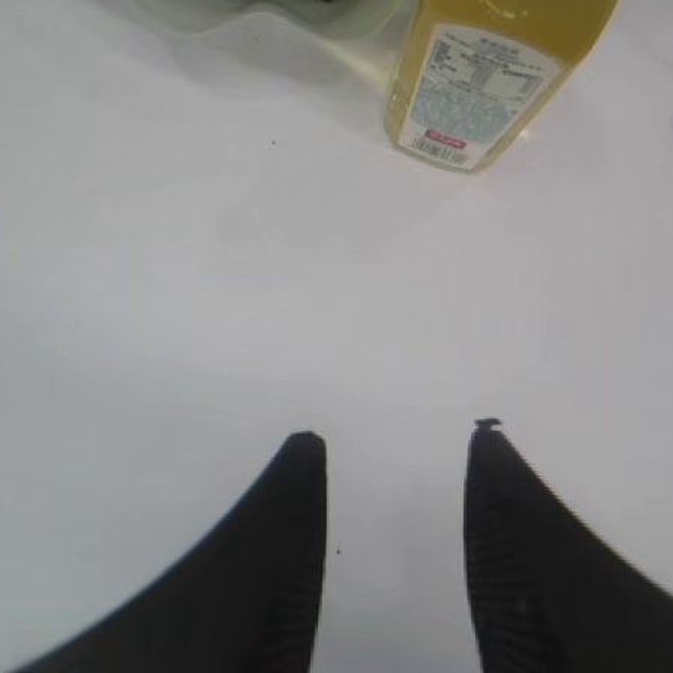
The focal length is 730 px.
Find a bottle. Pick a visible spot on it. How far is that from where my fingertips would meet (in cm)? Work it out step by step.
Where the fingertips would meet: at (397, 485), depth: about 12.0 cm
Bottle: at (501, 49), depth: about 22.9 cm
Ahead = object depth - fingertip depth = 22.9 - 12.0 = 10.9 cm
Right of the fingertips: about 3.4 cm
Down from the fingertips: about -10.8 cm
Straight-line distance = sqrt(ahead^2 + right^2 + down^2) = sqrt(10.9^2 + 3.4^2 + (-10.8)^2) = 15.7 cm
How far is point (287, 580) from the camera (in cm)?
8.4
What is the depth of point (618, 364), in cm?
34.6
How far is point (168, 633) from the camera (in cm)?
6.6
